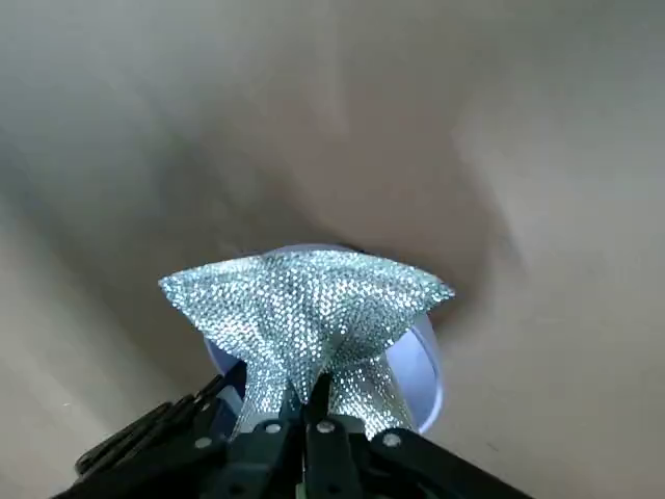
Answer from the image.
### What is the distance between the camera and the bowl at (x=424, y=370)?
9.5 in

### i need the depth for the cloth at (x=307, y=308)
5.2 in

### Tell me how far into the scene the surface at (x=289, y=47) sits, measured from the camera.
7.6 in

